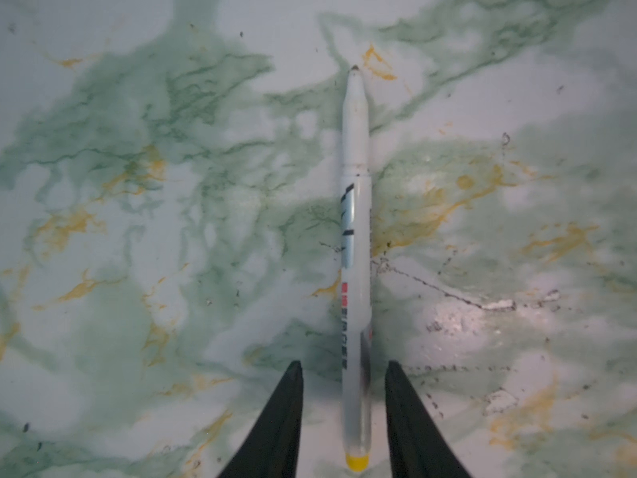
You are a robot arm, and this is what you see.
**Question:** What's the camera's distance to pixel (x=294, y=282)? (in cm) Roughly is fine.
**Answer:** 10 centimetres

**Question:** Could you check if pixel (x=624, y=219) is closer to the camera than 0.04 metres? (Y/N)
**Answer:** N

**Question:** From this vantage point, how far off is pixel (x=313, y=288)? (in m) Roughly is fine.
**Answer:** 0.10 metres

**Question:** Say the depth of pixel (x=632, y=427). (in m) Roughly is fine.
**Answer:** 0.09 metres

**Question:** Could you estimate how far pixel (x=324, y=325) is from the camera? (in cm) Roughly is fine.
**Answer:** 10 centimetres

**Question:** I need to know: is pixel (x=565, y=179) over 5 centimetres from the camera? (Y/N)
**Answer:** Y

